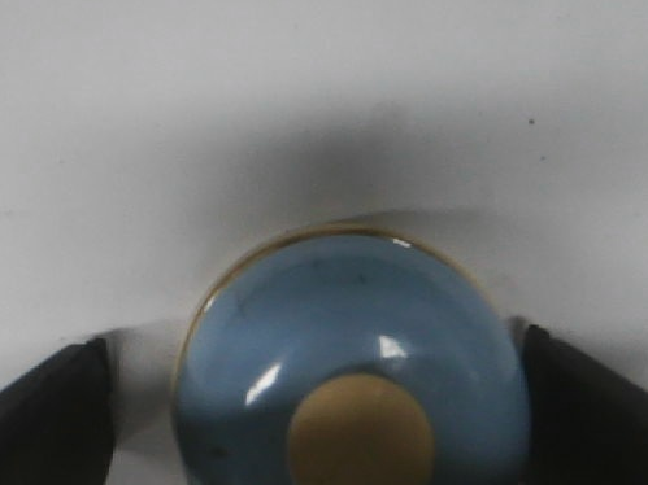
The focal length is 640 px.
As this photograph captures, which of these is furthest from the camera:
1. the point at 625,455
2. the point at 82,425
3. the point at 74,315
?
the point at 74,315

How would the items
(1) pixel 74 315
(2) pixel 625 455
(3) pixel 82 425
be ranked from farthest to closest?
1. (1) pixel 74 315
2. (3) pixel 82 425
3. (2) pixel 625 455

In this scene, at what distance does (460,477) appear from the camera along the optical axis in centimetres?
9.5

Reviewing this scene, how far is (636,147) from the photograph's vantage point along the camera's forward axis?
135mm

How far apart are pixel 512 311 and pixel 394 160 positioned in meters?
0.040

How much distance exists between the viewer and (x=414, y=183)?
0.133 meters

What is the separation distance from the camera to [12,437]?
0.082 meters

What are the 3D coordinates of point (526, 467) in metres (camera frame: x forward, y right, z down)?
(0.103, 0.032, 0.036)

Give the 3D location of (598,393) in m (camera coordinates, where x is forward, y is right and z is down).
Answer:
(0.088, 0.037, 0.021)

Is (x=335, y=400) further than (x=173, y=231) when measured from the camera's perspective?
No

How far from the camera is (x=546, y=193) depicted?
0.441ft

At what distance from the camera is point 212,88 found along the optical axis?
0.439 ft

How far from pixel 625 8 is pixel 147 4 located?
0.331 feet

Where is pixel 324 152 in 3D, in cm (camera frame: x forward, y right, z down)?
(13.4, 0.0, -1.9)

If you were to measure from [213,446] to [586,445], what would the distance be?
0.054 m

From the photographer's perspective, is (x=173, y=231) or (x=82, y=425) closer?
(x=82, y=425)

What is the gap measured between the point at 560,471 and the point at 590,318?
0.045 m

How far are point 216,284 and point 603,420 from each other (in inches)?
3.00

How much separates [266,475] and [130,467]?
0.163ft

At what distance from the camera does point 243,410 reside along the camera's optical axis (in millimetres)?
96

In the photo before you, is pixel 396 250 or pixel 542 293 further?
pixel 542 293

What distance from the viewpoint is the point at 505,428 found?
0.099 meters

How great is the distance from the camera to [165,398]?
0.131m
